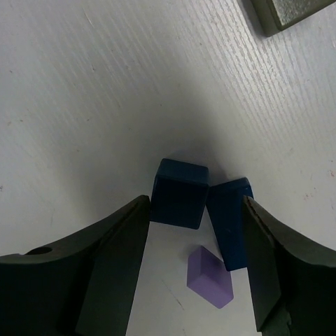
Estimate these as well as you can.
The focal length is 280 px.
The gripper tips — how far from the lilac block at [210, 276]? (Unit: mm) 56 mm.
